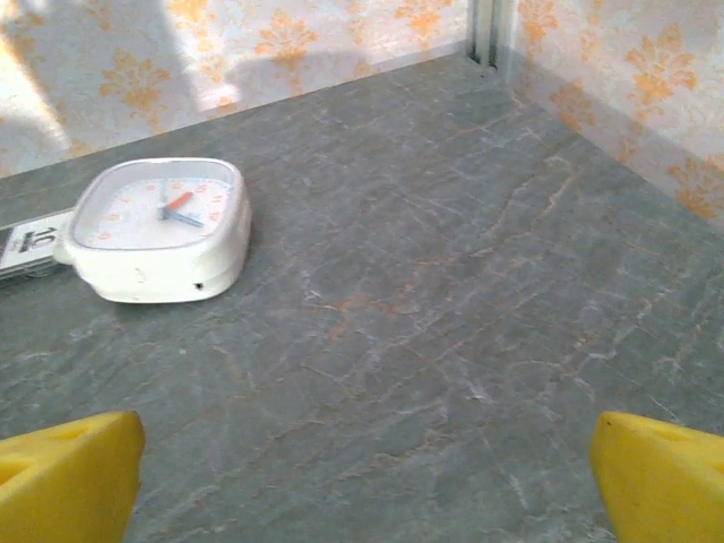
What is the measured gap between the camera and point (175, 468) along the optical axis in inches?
7.36

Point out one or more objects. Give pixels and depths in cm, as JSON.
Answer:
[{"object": "white dial", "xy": [160, 226], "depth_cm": 24.3}]

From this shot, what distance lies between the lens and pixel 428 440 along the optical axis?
18.3cm

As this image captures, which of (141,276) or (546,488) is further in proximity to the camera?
(141,276)

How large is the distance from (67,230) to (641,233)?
12.36 inches

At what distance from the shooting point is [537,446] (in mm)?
177

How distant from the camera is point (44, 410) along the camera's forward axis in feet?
0.70

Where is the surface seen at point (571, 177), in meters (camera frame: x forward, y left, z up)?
(0.291, -0.136, 0.060)

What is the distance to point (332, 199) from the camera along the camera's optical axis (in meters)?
0.30

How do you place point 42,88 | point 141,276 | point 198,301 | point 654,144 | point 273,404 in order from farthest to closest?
point 42,88
point 654,144
point 198,301
point 141,276
point 273,404

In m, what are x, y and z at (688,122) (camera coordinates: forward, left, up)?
(0.305, -0.224, 0.101)

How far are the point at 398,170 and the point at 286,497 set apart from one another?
0.727ft

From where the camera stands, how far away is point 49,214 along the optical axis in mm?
310

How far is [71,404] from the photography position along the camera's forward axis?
215 millimetres

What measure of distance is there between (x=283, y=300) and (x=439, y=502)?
129 mm

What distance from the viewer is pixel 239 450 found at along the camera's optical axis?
189 mm

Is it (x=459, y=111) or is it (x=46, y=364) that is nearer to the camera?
(x=46, y=364)

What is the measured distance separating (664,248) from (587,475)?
0.14 metres
